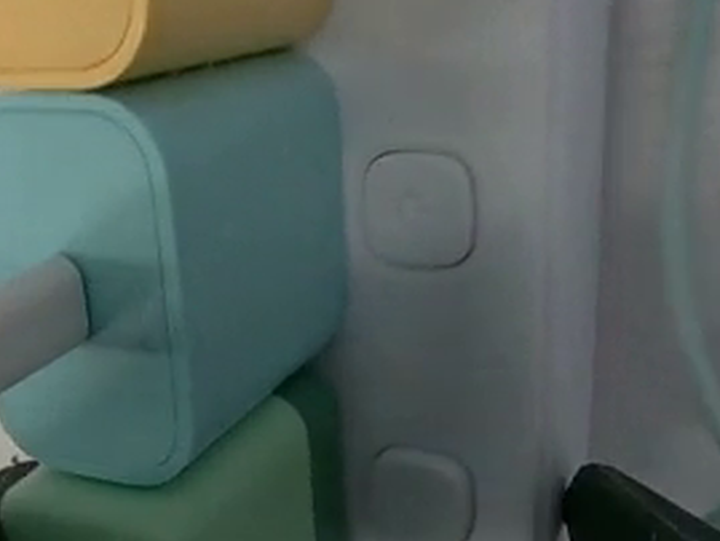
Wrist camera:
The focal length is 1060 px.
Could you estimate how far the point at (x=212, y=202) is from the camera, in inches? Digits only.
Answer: 4.4
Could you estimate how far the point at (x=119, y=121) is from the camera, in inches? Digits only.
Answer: 4.2
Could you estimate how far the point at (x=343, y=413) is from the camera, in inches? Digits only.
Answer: 5.7
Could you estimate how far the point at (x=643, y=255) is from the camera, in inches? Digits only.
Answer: 6.2
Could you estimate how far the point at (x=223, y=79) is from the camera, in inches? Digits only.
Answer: 4.7
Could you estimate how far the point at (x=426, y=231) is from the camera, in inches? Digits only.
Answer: 5.3
